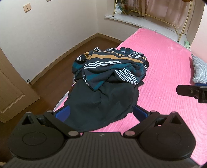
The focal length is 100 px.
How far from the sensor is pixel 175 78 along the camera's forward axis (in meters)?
0.585

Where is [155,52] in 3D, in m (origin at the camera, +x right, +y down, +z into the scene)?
(0.459, -0.297, 0.732)

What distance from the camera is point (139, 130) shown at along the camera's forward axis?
6.6 centimetres

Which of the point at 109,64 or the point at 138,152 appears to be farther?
the point at 109,64

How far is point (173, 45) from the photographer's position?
0.818 m

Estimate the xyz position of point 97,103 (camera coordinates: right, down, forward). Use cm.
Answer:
(-2.9, 8.0, 44.7)

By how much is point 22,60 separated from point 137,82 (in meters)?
1.591

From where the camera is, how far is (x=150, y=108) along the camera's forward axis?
0.491 meters

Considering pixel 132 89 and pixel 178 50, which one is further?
pixel 178 50

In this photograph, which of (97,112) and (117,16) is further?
(117,16)

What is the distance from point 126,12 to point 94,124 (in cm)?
192.9

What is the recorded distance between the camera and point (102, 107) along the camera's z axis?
45.1cm

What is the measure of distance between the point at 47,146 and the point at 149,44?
994 millimetres

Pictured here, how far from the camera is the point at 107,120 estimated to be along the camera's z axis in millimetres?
446

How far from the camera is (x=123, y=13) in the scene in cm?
145.2

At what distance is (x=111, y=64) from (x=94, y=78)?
102 millimetres

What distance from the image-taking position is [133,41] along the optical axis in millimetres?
820
